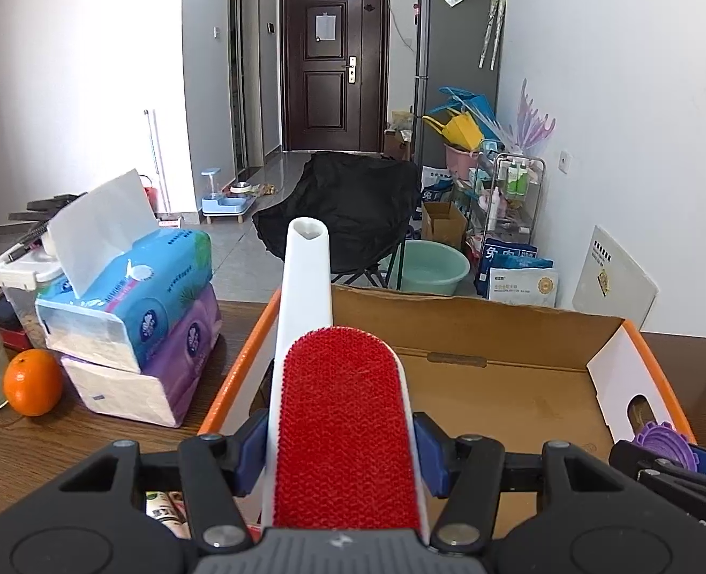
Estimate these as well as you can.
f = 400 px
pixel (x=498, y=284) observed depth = 152 cm
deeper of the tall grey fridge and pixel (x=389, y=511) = the tall grey fridge
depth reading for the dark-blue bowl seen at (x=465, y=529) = dark-blue bowl not visible
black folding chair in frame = 1
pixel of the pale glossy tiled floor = (x=238, y=242)
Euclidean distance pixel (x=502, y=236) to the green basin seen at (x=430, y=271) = 41 cm
